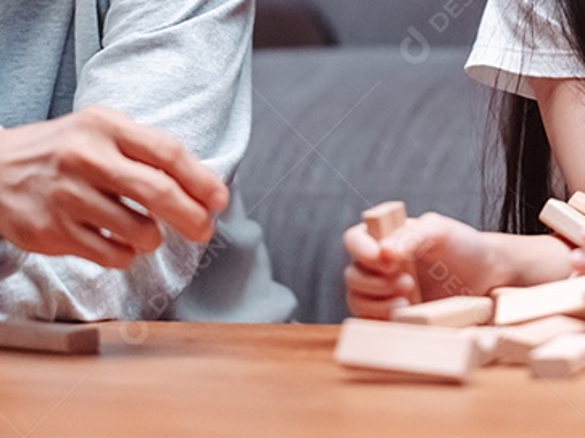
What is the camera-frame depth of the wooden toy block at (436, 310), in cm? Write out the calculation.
Edges: (393, 312), (493, 312)
Actual span parallel to the image plane ≈ 4.1 cm
Apparent span = 493 - 393 = 100 px
Focal length ≈ 3850 px
Depth = focal length × actual span / apparent span = 3850 × 4.1 / 100 = 157.8 cm
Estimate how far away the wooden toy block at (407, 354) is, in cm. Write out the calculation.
Edges: (336, 343), (478, 358)
Actual span parallel to the image plane ≈ 5.7 cm
Apparent span = √((478 - 336)² + (358 - 343)²) = 143 px
Depth = focal length × actual span / apparent span = 3850 × 5.7 / 143 = 153.5 cm
